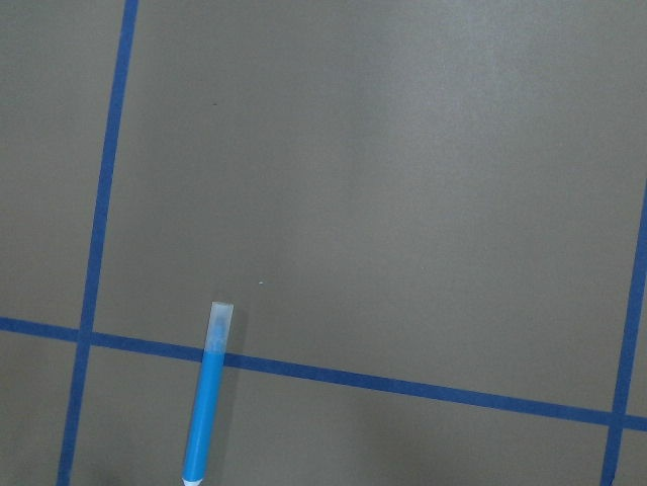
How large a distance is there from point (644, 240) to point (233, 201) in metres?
0.299

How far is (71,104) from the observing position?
35.2cm

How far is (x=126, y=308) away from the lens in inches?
13.66

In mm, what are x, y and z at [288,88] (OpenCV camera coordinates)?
(-26, -113, 346)

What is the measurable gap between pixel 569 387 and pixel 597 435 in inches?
1.58

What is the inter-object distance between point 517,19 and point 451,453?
1.045ft

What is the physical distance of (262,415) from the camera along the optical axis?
341 mm

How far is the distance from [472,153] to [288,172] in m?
0.135

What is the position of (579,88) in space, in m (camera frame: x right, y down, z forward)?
(0.186, -0.111, 0.337)

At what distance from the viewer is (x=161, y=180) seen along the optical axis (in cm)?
34.8

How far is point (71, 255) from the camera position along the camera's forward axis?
13.76 inches

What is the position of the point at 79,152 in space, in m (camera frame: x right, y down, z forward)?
(-0.184, -0.067, 0.351)

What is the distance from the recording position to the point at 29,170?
352 millimetres

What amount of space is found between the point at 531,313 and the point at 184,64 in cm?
31.4

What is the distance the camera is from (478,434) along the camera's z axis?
0.336m

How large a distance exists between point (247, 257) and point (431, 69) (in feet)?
0.634

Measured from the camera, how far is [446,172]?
34.0 cm

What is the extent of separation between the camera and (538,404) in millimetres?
335
